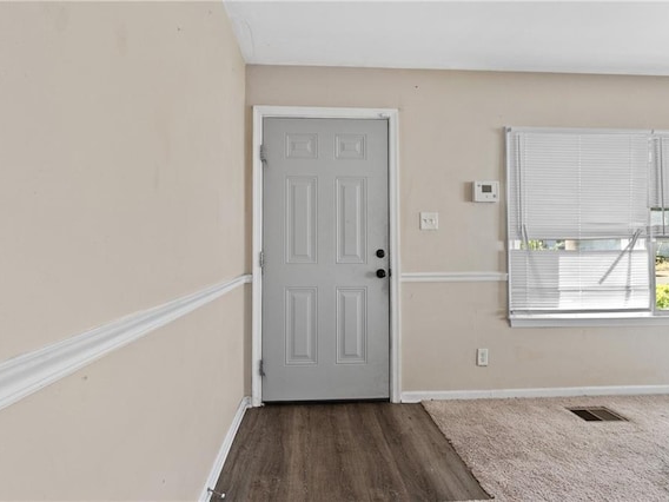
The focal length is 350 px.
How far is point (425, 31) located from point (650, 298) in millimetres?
2521

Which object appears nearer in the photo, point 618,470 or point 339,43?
point 618,470

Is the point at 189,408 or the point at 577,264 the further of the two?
the point at 577,264

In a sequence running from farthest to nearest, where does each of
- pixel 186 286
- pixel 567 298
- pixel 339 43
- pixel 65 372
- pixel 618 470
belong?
pixel 567 298
pixel 339 43
pixel 618 470
pixel 186 286
pixel 65 372

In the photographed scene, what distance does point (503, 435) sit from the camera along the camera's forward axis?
207 centimetres

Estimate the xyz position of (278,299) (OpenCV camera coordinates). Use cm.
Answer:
(-40, 35, 249)

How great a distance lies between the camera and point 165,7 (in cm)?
105

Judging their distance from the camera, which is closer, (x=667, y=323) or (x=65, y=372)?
(x=65, y=372)

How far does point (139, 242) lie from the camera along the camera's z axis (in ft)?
2.96

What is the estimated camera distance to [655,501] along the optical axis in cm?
156

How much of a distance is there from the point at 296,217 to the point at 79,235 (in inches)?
73.0

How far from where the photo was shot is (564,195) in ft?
8.60

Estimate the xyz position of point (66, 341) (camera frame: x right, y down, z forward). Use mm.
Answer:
(-477, 160, 617)

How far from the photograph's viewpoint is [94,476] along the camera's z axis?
0.71 meters

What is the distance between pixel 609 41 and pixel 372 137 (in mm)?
1584

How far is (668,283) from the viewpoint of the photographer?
107 inches

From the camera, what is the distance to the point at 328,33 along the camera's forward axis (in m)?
2.13

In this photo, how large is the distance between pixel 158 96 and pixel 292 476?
5.58 feet

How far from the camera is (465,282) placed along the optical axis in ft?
8.54

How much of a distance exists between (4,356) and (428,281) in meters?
2.38

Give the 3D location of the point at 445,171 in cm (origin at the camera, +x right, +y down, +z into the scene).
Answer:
(81, -58, 259)

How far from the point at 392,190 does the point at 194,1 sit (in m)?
1.61

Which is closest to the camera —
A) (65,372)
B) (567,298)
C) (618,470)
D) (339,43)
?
(65,372)
